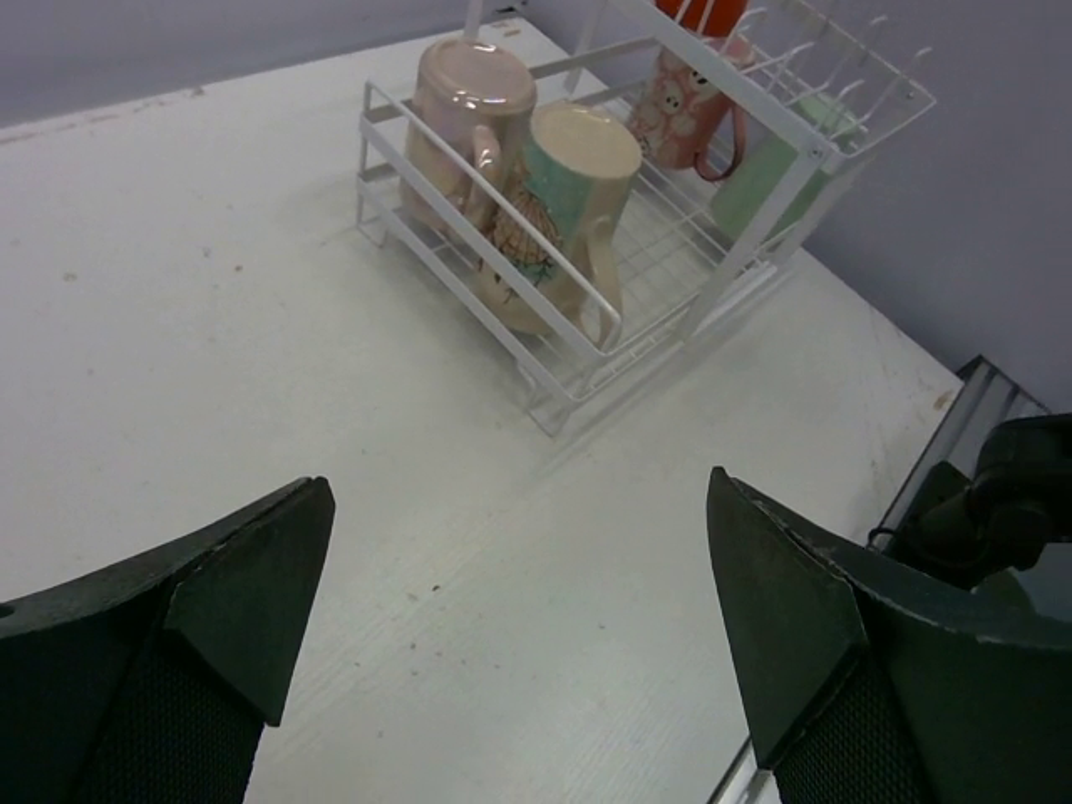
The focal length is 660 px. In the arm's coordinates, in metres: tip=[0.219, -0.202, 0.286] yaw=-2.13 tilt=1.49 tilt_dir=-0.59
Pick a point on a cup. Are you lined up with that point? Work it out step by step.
Cup: pixel (578, 163)
Going straight down, the gripper lands at: (387, 736)
Error right in the picture ≈ 0.054 m
Error up in the picture ≈ 0.278 m
Picture right, in the arm's axes = (cos(yaw), sin(yaw)) = (cos(-2.13), sin(-2.13)) = (-0.531, -0.848)
Picture up, in the arm's axes = (-sin(yaw), cos(yaw)) = (0.848, -0.531)
Move = error right * picture right + error up * picture up = 0.054 * (-0.531, -0.848) + 0.278 * (0.848, -0.531) = (0.207, -0.193) m
Goal = tip + move = (0.219, -0.202) + (0.207, -0.193) = (0.426, -0.395) m
Length of the move = sqrt(0.207^2 + (-0.193)^2) = 0.283 m
Lined up (within 0.02 m)? 0.283 >= 0.02, so no
